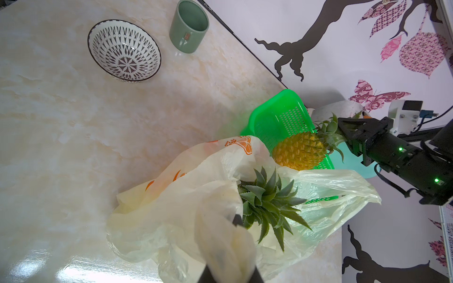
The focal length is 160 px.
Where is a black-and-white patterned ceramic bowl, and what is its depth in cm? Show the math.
Pixel: (123, 48)
Edges: (110, 74), (138, 26)
Apparent size = √((138 - 110)² + (74 - 26)²) = 56 px
Actual size ≈ 10.4 cm
Distance from the camera = focal length · actual size / apparent size = 160 · 10.4 / 56 = 29.7 cm
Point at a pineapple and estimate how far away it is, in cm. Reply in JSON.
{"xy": [301, 151], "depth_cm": 38.5}
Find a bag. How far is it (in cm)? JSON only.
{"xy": [195, 228], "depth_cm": 8.6}
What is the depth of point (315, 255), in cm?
55.1
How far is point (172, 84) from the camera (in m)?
0.39
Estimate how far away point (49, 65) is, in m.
0.27
